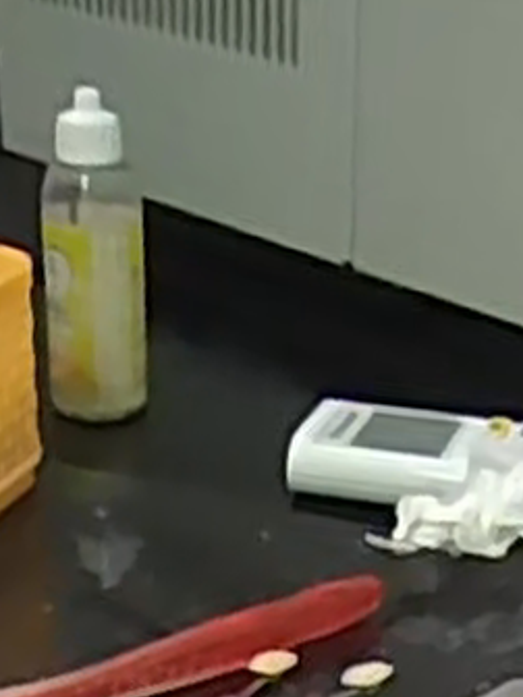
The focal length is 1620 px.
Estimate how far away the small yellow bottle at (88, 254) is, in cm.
54.4
